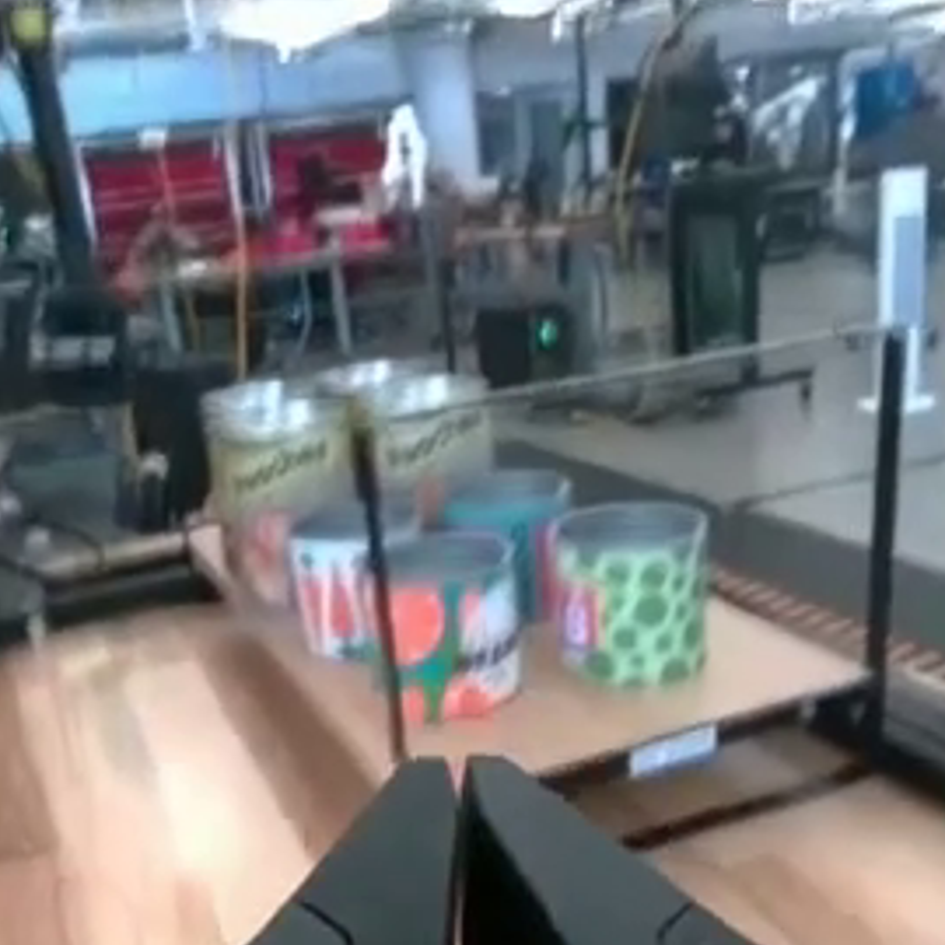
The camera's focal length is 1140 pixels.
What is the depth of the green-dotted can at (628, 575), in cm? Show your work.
True size ≈ 7.8 cm
Opposite edges: (628, 505), (628, 687)
Apparent size = 687 - 505 = 182 px
Depth = focal length · true size / apparent size = 1140 · 7.8 / 182 = 48.9 cm
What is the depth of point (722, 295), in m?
4.85
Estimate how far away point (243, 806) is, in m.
0.50
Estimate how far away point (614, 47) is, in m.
4.64
